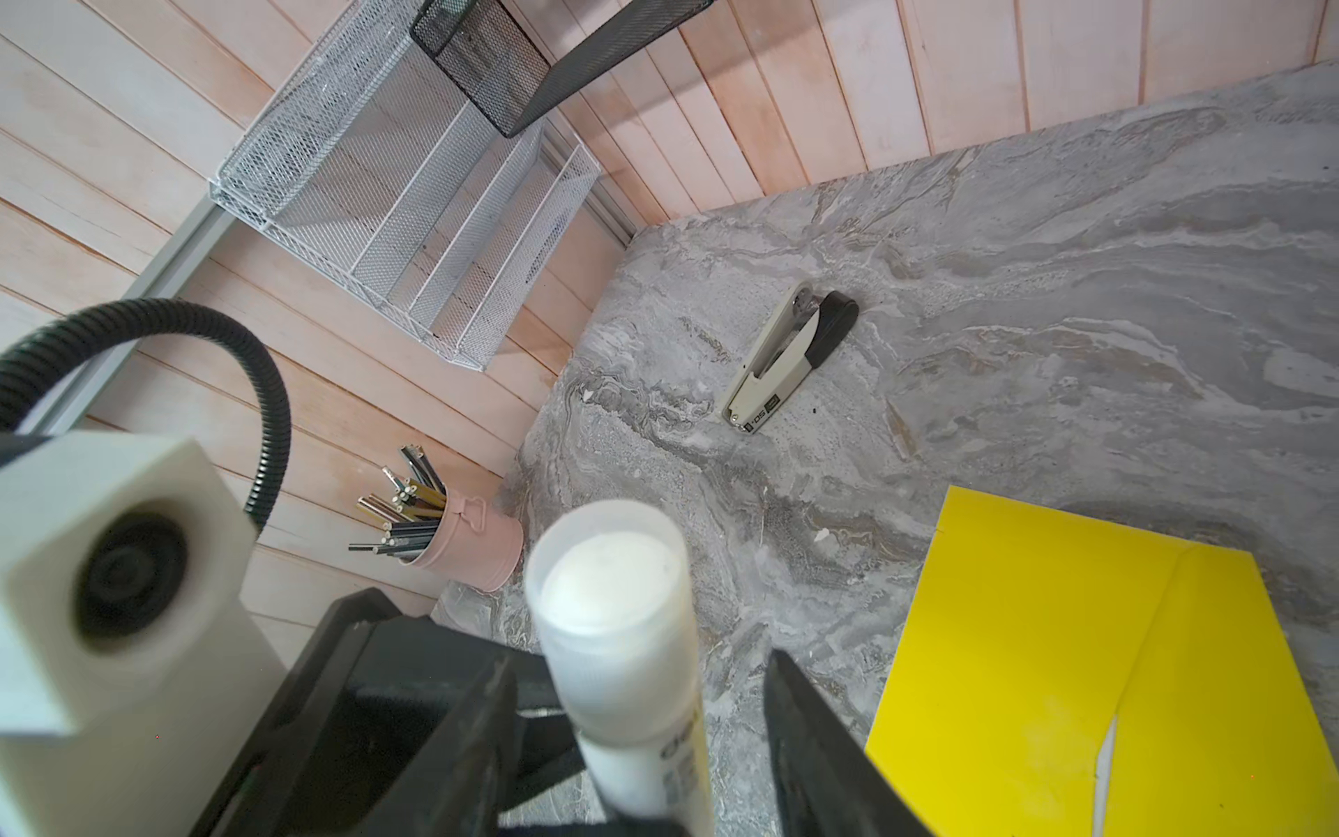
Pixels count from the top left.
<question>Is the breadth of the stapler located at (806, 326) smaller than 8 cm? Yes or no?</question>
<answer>Yes</answer>
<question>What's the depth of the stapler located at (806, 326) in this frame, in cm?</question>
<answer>Roughly 42.7 cm</answer>
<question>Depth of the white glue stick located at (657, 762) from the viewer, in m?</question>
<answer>Roughly 0.076 m</answer>
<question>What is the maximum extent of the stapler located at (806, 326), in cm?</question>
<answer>Roughly 14.6 cm</answer>
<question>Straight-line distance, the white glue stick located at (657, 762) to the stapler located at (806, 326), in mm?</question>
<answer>Roughly 403 mm</answer>
